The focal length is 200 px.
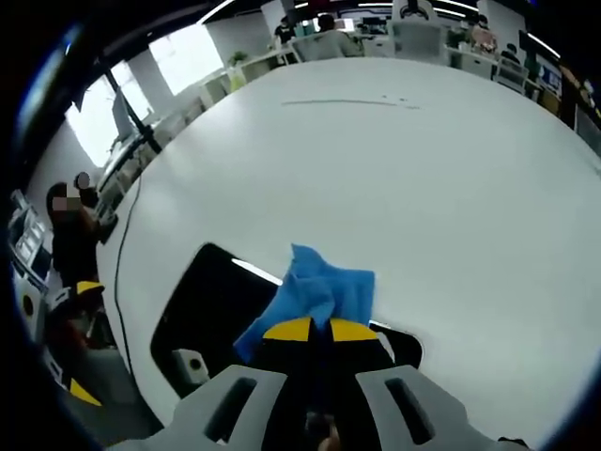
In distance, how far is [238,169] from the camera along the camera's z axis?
0.266 metres

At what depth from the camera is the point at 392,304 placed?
0.414 ft

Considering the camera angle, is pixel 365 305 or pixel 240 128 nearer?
pixel 365 305

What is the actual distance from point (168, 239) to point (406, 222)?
294 millimetres

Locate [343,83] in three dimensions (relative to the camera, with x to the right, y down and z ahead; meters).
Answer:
(0.084, -0.372, 0.397)

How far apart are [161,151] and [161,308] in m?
0.611

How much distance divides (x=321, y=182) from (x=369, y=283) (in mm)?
125

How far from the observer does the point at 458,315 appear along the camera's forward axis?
10.6cm

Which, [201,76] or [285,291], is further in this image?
[201,76]

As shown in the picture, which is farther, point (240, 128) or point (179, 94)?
point (179, 94)

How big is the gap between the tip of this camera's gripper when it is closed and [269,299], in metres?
0.047

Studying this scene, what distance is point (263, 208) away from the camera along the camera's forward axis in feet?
0.685

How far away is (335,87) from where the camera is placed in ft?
1.250

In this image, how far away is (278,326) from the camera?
0.307 feet

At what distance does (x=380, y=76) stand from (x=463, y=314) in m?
0.569

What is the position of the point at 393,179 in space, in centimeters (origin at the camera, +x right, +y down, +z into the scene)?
(8.6, -5.1, 18.7)

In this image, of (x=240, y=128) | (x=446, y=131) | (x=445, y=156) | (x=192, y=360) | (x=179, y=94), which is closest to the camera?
(x=192, y=360)

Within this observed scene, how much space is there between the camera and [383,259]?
147mm

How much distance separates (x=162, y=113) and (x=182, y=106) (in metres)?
0.494

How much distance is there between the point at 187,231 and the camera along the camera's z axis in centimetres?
22.4

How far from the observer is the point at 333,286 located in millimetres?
114

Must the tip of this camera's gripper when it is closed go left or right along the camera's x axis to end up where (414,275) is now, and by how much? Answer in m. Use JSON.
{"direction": "right", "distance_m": 0.068}

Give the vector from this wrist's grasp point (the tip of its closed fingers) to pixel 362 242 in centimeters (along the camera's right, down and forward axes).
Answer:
(3.1, -4.5, 3.1)

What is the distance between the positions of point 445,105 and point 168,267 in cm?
52.9

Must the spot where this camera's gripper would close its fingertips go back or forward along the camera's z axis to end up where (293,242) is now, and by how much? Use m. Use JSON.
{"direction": "forward", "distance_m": 0.047}

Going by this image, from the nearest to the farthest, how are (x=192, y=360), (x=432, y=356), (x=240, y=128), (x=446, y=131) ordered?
1. (x=432, y=356)
2. (x=192, y=360)
3. (x=446, y=131)
4. (x=240, y=128)

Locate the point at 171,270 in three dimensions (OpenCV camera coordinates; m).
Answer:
(-0.170, 0.049, 0.196)
